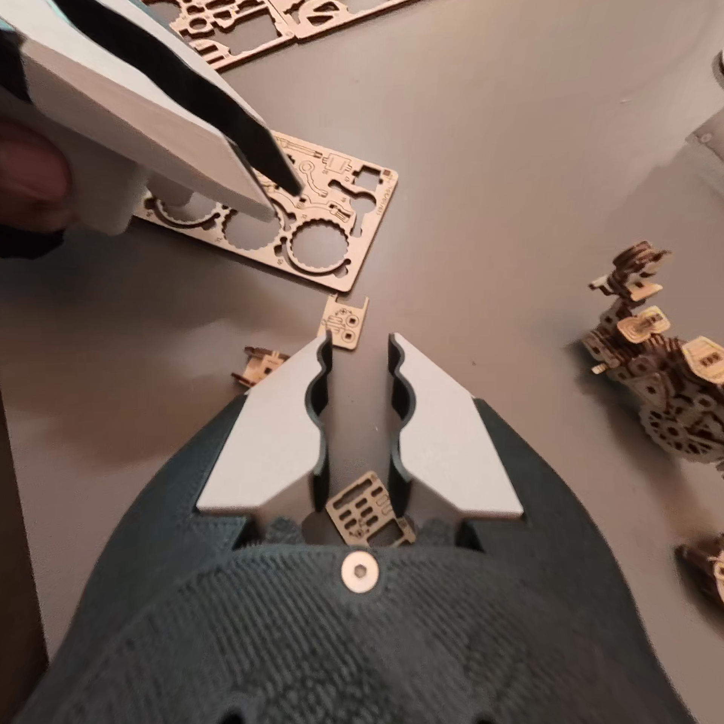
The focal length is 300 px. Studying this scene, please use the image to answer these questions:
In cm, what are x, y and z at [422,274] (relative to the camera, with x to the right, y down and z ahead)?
(3.6, -5.1, 17.8)

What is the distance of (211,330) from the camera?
165 mm

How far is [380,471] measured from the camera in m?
0.15

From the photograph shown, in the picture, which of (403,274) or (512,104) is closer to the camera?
(403,274)

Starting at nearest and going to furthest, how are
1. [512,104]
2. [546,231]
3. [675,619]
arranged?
[675,619] < [546,231] < [512,104]

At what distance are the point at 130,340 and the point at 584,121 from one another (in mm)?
324

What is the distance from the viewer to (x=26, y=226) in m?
0.13

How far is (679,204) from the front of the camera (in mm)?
198

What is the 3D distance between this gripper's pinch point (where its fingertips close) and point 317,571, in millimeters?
114

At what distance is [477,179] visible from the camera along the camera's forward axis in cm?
19.7

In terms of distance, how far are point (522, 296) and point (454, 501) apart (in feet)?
0.49

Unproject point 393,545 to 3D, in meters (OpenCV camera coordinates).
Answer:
(0.015, 0.085, 0.140)

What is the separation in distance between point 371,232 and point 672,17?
1.052 ft

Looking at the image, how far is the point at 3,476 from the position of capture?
0.473 feet

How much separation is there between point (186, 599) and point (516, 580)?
0.171 ft

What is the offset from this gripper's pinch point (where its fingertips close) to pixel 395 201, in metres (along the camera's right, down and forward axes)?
(0.021, -0.086, 0.038)

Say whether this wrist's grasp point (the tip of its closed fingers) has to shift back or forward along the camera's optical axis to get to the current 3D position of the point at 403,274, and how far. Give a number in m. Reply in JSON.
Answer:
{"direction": "forward", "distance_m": 0.025}

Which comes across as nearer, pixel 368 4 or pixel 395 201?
pixel 395 201

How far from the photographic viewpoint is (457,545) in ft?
0.22

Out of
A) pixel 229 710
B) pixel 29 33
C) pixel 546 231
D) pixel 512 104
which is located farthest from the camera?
pixel 512 104

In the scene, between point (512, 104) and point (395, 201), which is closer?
point (395, 201)

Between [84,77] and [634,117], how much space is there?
314mm

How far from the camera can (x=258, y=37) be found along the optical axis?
8.62 inches

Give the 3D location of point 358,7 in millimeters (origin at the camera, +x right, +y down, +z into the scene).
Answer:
(-2, -269, 230)

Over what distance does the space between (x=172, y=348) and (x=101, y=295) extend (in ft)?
0.17

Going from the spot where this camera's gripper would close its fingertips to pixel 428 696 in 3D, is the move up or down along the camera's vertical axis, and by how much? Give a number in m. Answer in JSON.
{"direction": "down", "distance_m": 0.057}

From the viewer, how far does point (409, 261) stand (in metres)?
0.18
